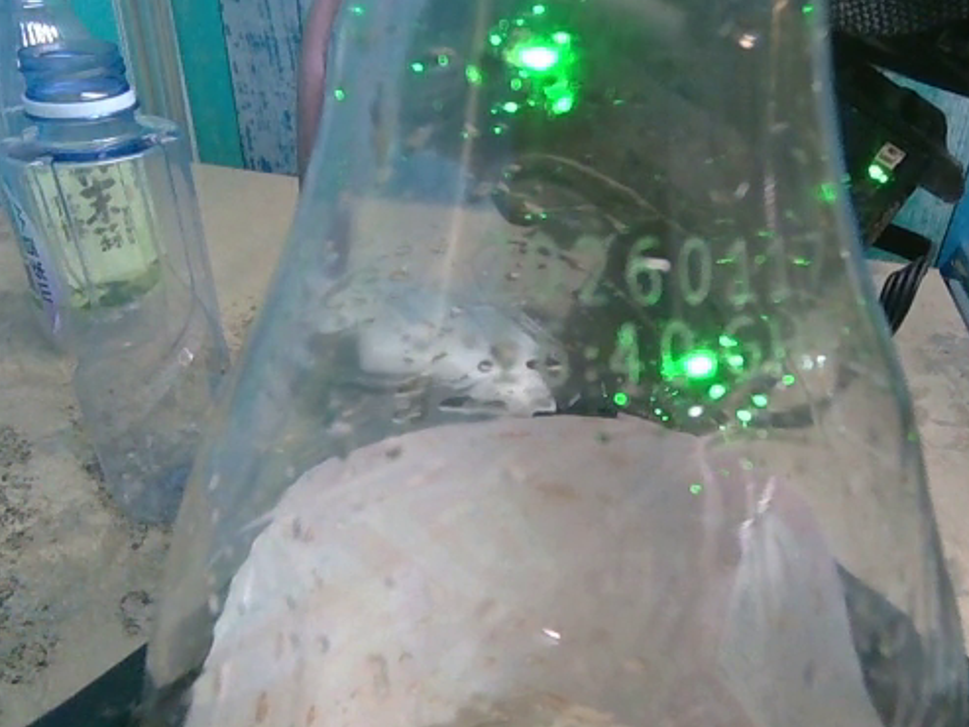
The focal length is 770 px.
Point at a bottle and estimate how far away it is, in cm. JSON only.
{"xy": [95, 171], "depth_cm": 23.5}
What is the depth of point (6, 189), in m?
0.242
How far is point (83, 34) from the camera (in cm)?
36.5
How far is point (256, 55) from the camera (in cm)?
70.5
